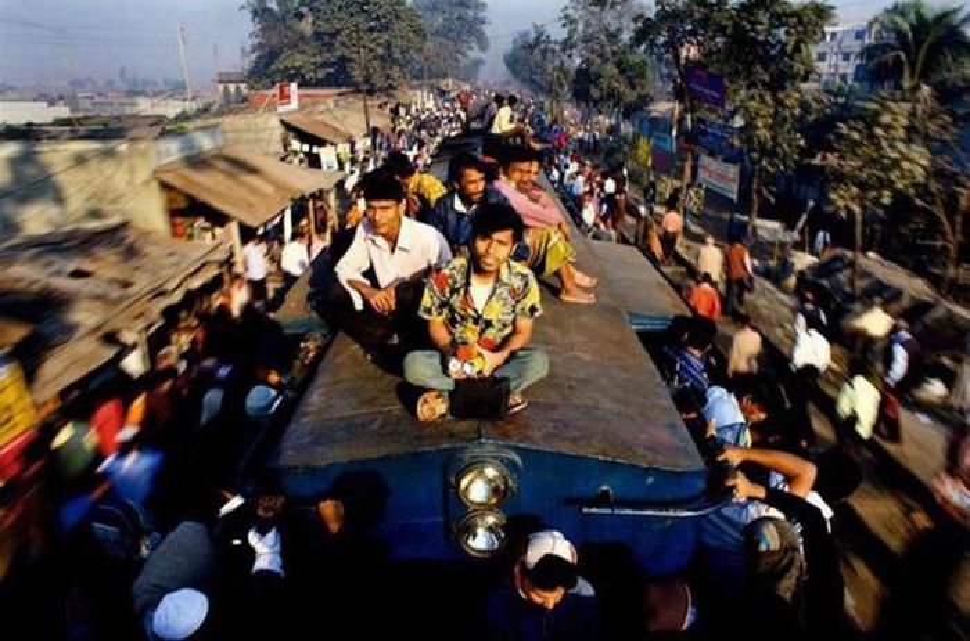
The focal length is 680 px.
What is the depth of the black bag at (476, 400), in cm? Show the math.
Opposite edges: (448, 396), (510, 396)
True span ~ 33.0 cm
Span in the image = 510 - 448 = 62 px
Depth = focal length * true span / span in the image = 680 * 33.0 / 62 = 361.9 cm
